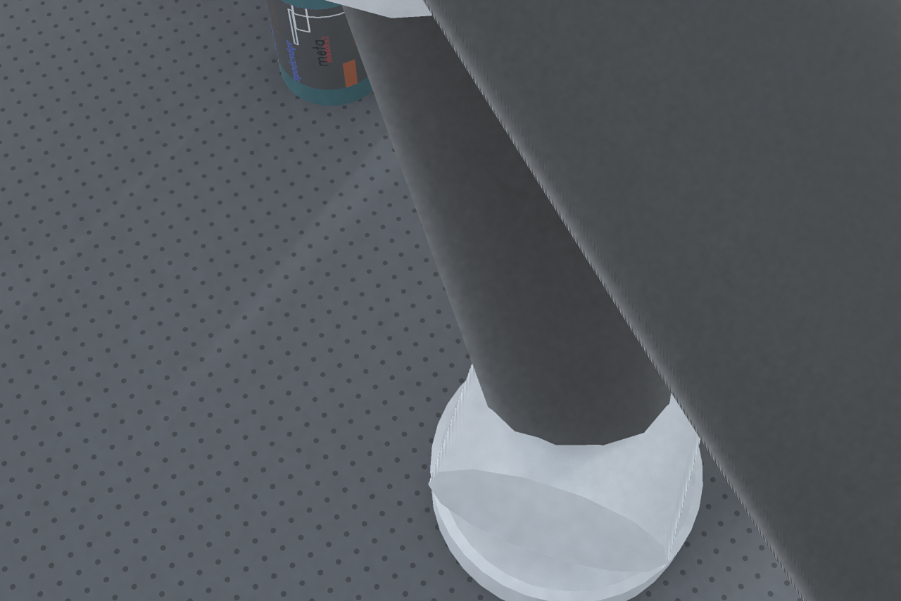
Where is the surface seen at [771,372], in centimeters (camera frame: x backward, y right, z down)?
(-14.8, 3.9, 0.9)

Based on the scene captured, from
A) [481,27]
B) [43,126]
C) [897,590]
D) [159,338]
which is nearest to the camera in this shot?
[897,590]

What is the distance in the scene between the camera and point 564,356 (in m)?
0.357

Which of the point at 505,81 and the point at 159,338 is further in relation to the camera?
the point at 159,338

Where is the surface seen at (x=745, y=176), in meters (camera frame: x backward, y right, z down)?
(-0.145, 0.035, -0.015)

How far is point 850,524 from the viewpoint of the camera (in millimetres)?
147

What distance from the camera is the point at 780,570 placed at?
0.551 meters

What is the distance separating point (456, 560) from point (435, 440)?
0.057 m

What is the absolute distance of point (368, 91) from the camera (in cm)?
66.1

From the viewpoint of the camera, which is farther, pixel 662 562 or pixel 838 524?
pixel 662 562

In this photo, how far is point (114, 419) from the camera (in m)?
0.582

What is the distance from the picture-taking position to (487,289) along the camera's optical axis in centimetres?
33.0

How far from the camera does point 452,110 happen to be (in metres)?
0.258

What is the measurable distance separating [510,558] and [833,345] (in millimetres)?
390

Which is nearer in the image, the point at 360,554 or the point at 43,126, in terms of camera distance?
the point at 360,554

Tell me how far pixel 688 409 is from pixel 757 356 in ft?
0.083

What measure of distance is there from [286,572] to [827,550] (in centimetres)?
42.6

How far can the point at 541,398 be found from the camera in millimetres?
383

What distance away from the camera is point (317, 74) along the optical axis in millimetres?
634

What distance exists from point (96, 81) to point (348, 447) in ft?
0.835

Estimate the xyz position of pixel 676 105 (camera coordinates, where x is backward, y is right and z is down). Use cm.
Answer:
(-14.8, 2.7, -2.4)

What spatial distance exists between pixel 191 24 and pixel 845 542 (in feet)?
1.957

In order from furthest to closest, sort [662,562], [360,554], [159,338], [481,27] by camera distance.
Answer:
[159,338]
[360,554]
[662,562]
[481,27]
